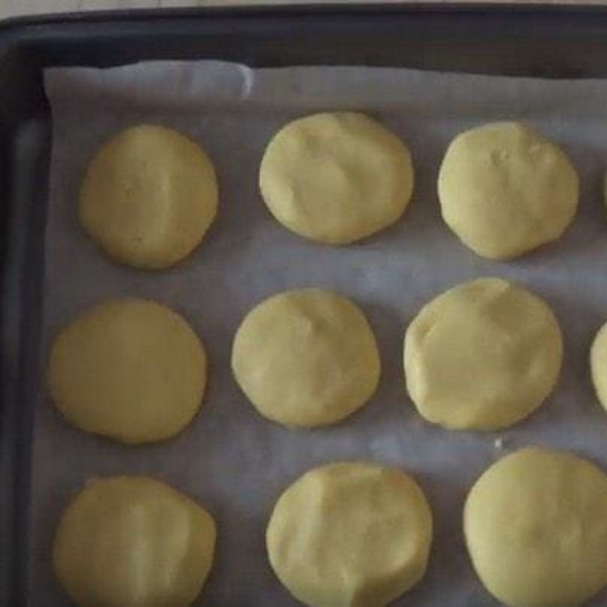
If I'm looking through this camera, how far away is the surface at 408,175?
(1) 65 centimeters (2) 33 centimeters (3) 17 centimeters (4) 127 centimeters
1
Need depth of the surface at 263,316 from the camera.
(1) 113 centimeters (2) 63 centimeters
2
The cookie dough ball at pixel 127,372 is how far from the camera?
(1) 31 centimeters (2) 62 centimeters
2
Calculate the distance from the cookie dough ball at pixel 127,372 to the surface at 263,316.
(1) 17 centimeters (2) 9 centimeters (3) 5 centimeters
3
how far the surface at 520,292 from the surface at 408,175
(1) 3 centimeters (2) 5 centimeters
2
